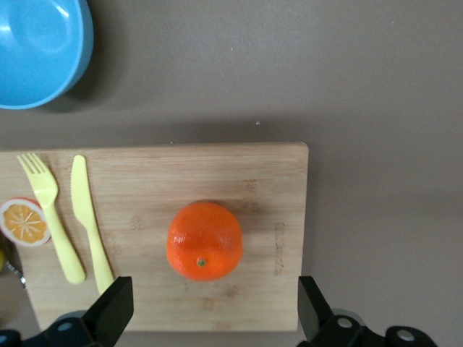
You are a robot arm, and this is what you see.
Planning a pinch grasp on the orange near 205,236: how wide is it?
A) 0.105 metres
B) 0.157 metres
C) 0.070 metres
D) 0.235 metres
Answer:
C
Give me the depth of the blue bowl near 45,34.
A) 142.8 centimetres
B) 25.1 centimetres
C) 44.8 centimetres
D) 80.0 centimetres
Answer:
B
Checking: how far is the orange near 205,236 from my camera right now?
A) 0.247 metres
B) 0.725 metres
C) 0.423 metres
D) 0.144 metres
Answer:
A
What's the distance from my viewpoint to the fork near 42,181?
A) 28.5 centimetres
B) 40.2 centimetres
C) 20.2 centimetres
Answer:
A
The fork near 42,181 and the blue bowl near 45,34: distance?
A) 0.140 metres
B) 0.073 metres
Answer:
A
